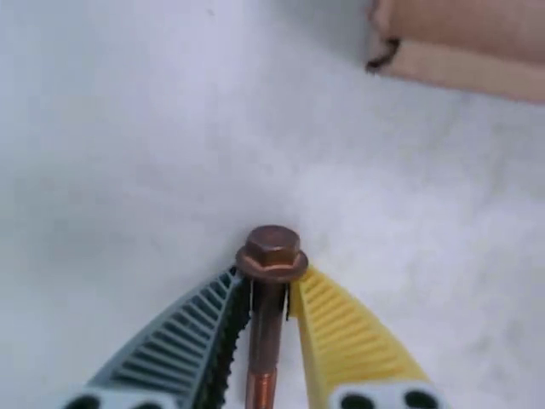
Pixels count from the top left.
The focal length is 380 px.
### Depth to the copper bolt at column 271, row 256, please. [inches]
4.6in

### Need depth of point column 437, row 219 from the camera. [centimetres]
13.6cm

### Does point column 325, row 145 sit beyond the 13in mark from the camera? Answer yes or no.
no

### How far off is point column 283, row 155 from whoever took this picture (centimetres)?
13.4cm

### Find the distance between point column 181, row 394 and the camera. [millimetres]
79mm

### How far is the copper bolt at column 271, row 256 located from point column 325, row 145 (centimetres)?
4.4cm

